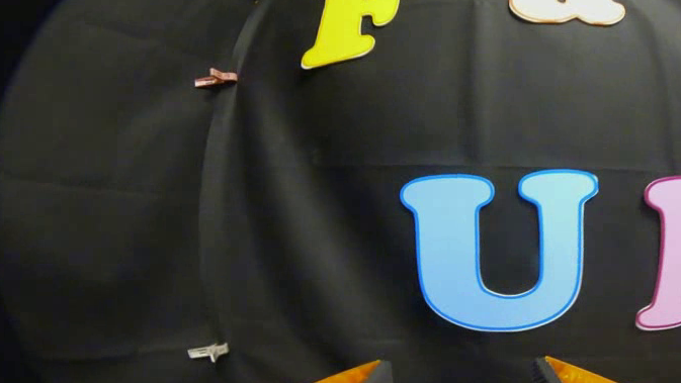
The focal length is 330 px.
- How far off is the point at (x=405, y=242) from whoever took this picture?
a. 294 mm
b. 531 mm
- b
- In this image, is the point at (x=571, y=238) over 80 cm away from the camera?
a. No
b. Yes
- a
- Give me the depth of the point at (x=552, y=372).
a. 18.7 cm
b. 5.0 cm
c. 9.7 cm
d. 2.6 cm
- c
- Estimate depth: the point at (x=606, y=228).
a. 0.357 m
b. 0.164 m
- a
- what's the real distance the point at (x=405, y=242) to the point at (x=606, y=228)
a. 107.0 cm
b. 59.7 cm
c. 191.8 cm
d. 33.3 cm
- d
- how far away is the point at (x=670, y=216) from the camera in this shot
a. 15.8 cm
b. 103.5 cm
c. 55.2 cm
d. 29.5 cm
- d
